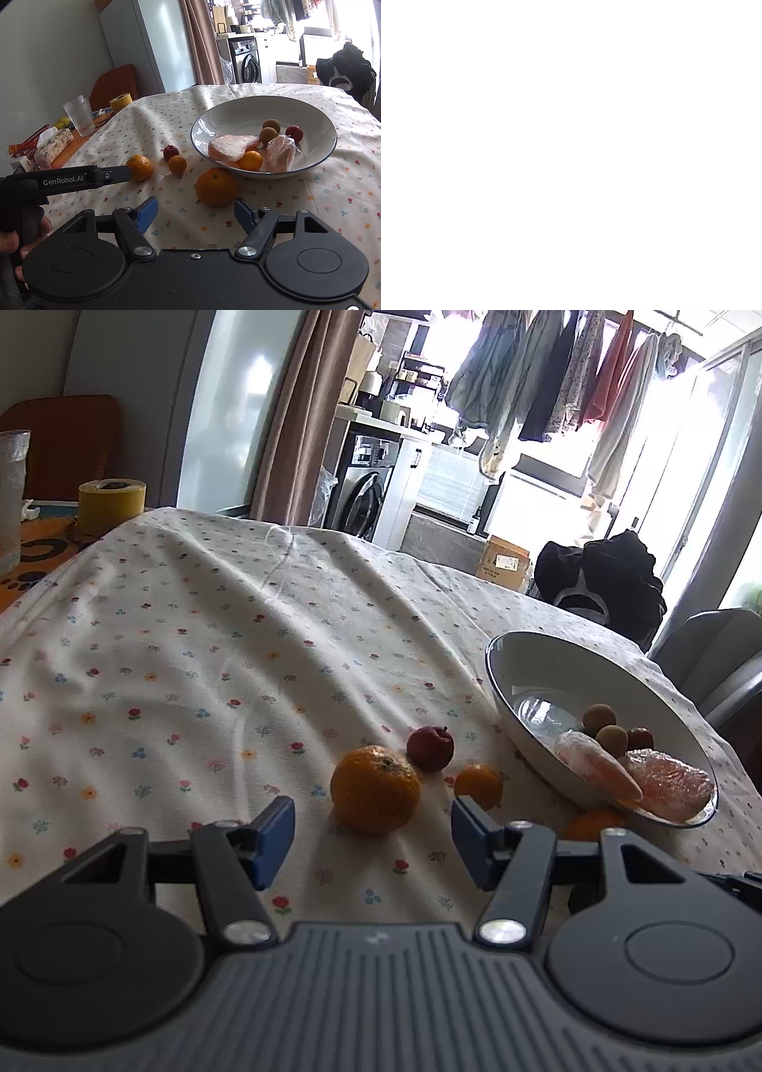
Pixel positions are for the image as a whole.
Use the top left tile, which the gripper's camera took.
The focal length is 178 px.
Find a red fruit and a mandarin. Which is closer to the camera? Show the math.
Red fruit: pixel (170, 152), depth ≈ 26.0 cm
Mandarin: pixel (139, 167), depth ≈ 23.4 cm
Comparison: 23.4 < 26.0
Answer: mandarin
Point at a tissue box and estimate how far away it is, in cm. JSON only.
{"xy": [53, 147], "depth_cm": 41.5}
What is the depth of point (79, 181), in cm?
12.5
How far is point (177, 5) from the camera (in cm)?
89.6
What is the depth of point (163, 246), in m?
0.159
